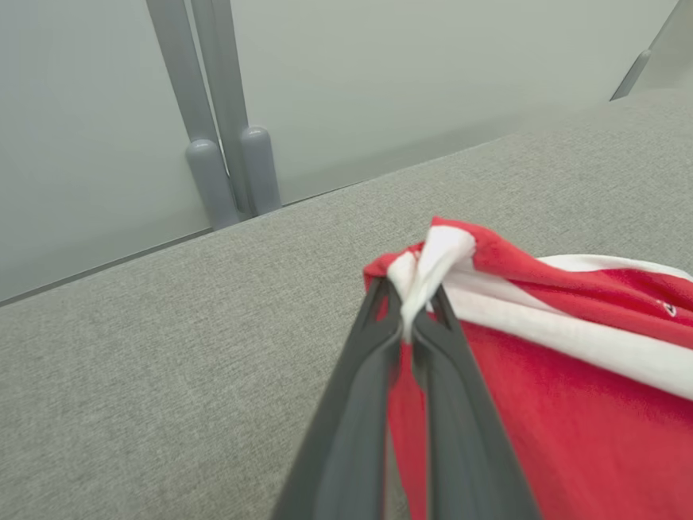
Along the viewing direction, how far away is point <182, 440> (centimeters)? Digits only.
18.7

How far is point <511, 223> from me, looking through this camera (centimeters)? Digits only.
28.6

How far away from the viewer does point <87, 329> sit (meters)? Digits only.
0.223

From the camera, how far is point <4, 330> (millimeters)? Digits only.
223

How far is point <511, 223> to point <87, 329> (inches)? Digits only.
11.1

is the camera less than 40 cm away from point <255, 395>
yes

